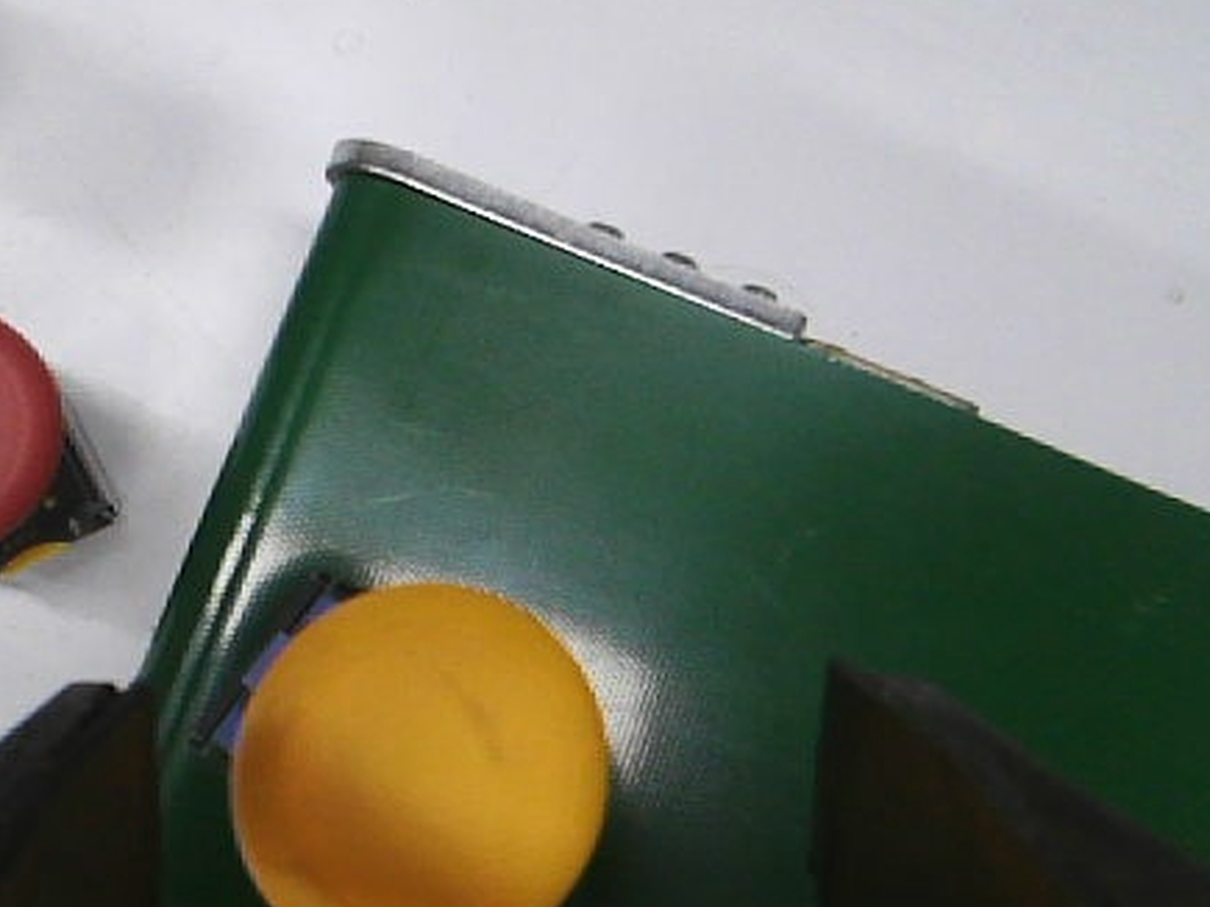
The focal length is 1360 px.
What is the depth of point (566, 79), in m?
0.297
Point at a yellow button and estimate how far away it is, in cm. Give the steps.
Location: (418, 777)
Endpoints: (229, 779), (610, 779)
Apparent span = 610 - 229 = 381 px
True span ≈ 3.8 cm
Depth = focal length * true span / apparent span = 1360 * 3.8 / 381 = 13.6 cm
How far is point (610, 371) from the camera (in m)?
0.218
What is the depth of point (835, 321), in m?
0.300
